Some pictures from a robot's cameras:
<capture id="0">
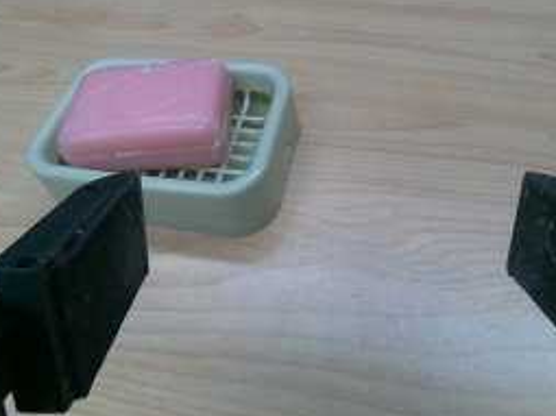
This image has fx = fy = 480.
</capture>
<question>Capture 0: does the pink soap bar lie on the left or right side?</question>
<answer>left</answer>
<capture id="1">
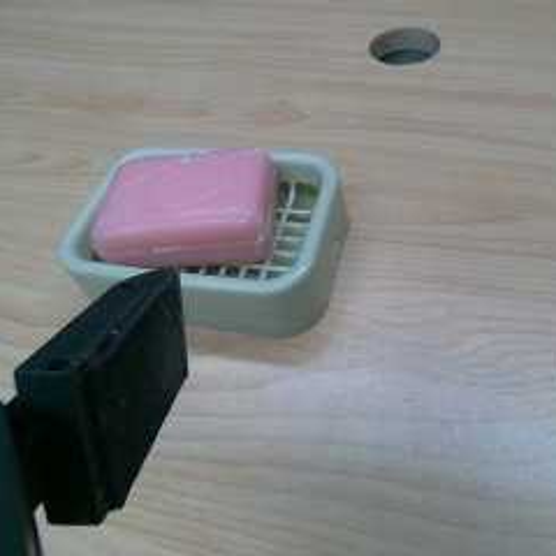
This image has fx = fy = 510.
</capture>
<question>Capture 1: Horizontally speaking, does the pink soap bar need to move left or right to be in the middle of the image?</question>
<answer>right</answer>
